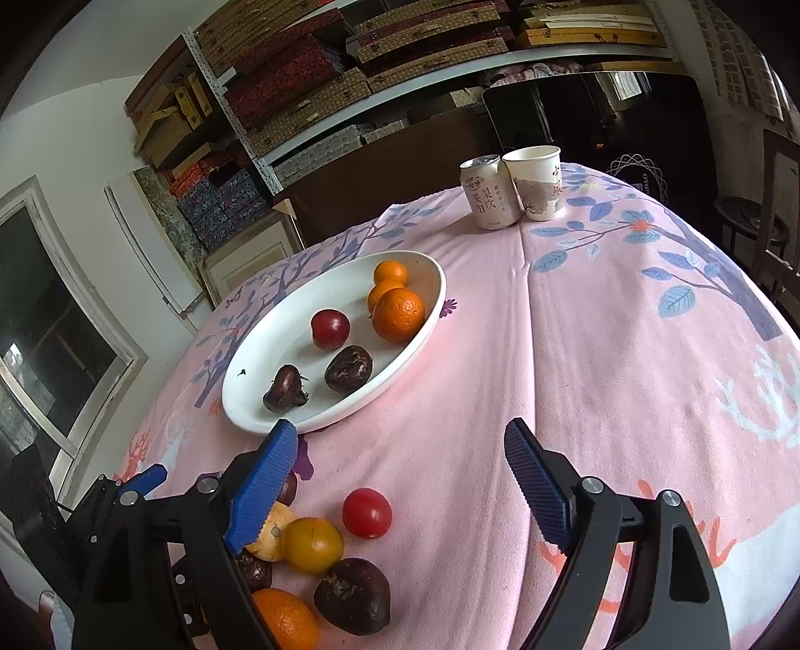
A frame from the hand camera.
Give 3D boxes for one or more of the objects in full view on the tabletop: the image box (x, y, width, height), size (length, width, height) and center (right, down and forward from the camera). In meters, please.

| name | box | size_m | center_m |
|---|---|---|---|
| red cherry tomato | [342, 488, 50, 50] | [0.028, 0.025, 0.024] | [-0.016, 0.109, 0.150] |

